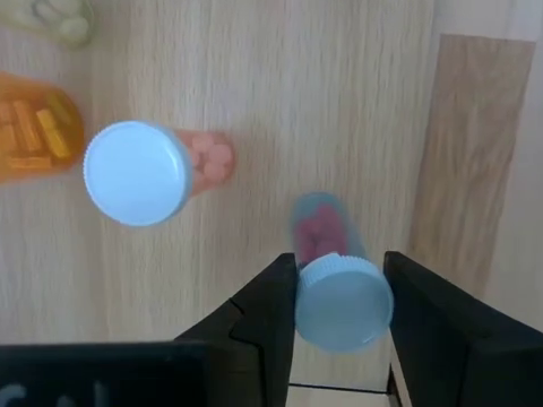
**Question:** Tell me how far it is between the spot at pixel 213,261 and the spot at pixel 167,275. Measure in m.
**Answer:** Close to 0.025 m.

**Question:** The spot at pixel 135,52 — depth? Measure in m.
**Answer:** About 0.161 m.

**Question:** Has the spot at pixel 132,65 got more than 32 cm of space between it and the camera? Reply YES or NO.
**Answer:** NO

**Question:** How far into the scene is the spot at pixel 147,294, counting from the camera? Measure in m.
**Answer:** Roughly 0.192 m from the viewpoint.

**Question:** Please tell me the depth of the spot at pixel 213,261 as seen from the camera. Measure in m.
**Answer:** I'd estimate 0.182 m.

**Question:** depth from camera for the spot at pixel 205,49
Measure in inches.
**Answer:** About 6.2 in from the camera.

